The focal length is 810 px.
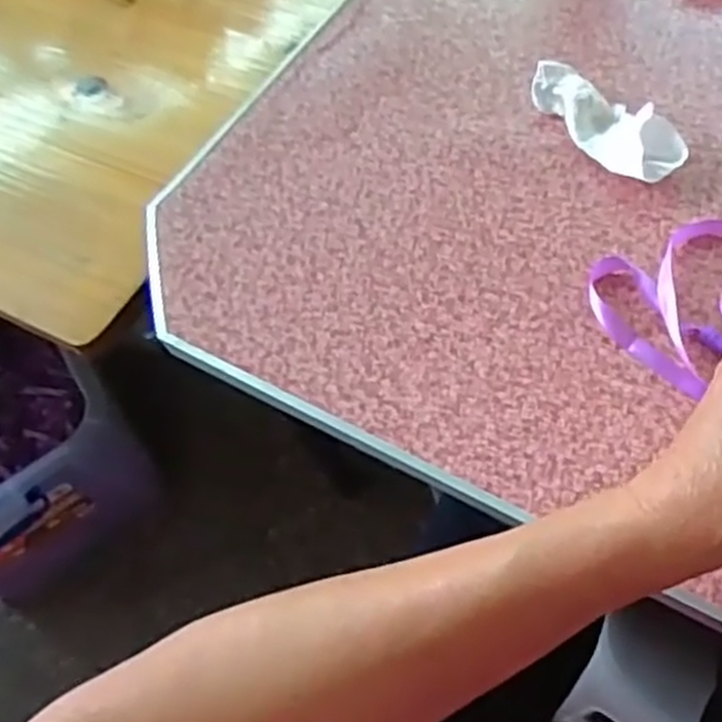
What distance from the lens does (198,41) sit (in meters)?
0.61

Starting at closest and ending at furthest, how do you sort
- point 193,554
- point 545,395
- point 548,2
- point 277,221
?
1. point 545,395
2. point 277,221
3. point 548,2
4. point 193,554

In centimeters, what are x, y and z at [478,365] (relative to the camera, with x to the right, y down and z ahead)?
(6.1, 0.2, 40.5)

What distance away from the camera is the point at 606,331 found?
0.40 m

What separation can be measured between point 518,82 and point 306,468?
746 millimetres

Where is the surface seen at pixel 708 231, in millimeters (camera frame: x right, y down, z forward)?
(190, -71, 415)

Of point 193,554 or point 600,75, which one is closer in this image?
point 600,75

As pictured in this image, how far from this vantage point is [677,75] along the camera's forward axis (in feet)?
1.55

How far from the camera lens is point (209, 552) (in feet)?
3.88

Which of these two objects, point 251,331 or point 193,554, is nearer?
point 251,331

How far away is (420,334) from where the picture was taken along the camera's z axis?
42.1 centimetres

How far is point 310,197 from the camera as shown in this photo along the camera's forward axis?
1.572 ft

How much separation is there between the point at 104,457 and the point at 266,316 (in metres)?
0.77

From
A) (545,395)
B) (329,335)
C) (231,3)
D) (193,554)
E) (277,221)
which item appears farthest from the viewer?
(193,554)

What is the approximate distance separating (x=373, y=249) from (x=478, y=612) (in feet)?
0.75

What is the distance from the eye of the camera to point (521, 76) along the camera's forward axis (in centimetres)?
49.5

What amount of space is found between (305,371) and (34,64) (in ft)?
1.11

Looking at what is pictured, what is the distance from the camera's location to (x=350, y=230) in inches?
18.23

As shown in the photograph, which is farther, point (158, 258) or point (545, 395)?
point (158, 258)

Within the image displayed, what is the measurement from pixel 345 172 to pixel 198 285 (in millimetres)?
108

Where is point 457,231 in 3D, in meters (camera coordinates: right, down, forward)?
(0.056, -0.073, 0.449)

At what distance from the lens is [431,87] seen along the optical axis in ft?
1.66
